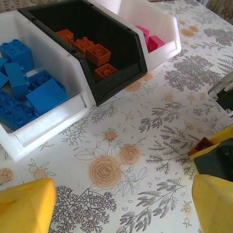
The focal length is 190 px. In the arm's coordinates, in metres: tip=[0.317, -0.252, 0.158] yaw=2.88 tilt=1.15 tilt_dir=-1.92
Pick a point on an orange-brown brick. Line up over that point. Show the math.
Orange-brown brick: pixel (202, 144)
Where the gripper would land: (97, 231)
Gap right in the image: about 0.143 m
Gap up in the image: about 0.110 m
Image right, in the arm's axes = (cos(yaw), sin(yaw)) = (cos(2.88), sin(2.88)) = (-0.966, 0.259)
Image up, in the arm's axes = (-sin(yaw), cos(yaw)) = (-0.259, -0.966)
Move = gap right * image right + gap up * image up = 0.143 * (-0.966, 0.259) + 0.110 * (-0.259, -0.966) = (-0.167, -0.069) m
New position = tip + move = (0.317, -0.252) + (-0.167, -0.069) = (0.150, -0.321) m
Length of the move = sqrt((-0.167)^2 + (-0.069)^2) = 0.181 m
Lined up before moving (within 0.02 m)? 0.181 >= 0.02, so no
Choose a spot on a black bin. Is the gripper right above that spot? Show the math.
Black bin: pixel (123, 73)
Where the gripper would land: (97, 231)
Gap right in the image: about 0.020 m
Gap up in the image: about 0.207 m
Image right, in the arm's axes = (cos(yaw), sin(yaw)) = (cos(2.88), sin(2.88)) = (-0.966, 0.259)
Image up, in the arm's axes = (-sin(yaw), cos(yaw)) = (-0.259, -0.966)
Move = gap right * image right + gap up * image up = 0.020 * (-0.966, 0.259) + 0.207 * (-0.259, -0.966) = (-0.073, -0.195) m
New position = tip + move = (0.317, -0.252) + (-0.073, -0.195) = (0.244, -0.447) m
Length of the move = sqrt((-0.073)^2 + (-0.195)^2) = 0.208 m
Lined up (within 0.02 m)? 0.208 >= 0.02, so no
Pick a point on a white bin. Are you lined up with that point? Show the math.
White bin: pixel (166, 29)
Where the gripper would land: (97, 231)
Gap right in the image: about 0.109 m
Gap up in the image: about 0.347 m
Image right, in the arm's axes = (cos(yaw), sin(yaw)) = (cos(2.88), sin(2.88)) = (-0.966, 0.259)
Image up, in the arm's axes = (-sin(yaw), cos(yaw)) = (-0.259, -0.966)
Move = gap right * image right + gap up * image up = 0.109 * (-0.966, 0.259) + 0.347 * (-0.259, -0.966) = (-0.195, -0.307) m
New position = tip + move = (0.317, -0.252) + (-0.195, -0.307) = (0.122, -0.559) m
Length of the move = sqrt((-0.195)^2 + (-0.307)^2) = 0.364 m
Lined up (within 0.02 m)? 0.364 >= 0.02, so no
